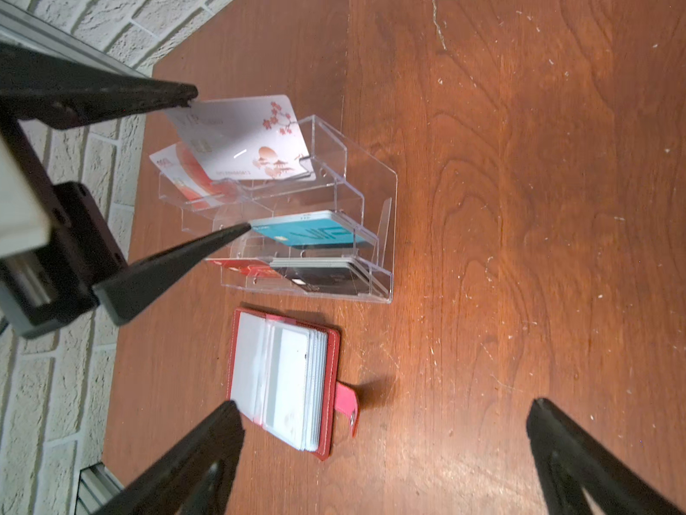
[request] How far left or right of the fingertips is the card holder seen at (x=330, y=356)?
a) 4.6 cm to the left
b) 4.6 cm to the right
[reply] a)
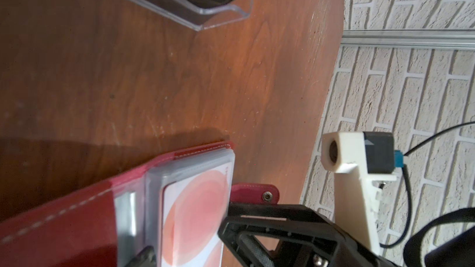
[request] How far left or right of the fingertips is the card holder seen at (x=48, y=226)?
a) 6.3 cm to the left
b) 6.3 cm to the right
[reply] a)
